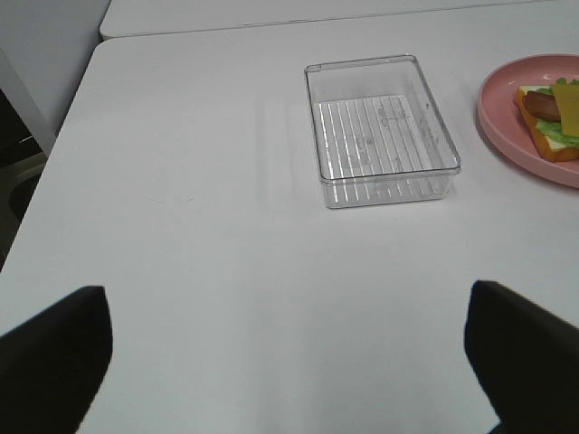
How far do I need to slide sideways to line up with the bread slice at (554, 151)? Report lengths in centimetres. Just the number. Positive means right.
27.2

From the tips of the fingers, how far forward along the approach axis is the bread slice at (554, 151)? Report lengths in centimetres. Just the number.
33.3

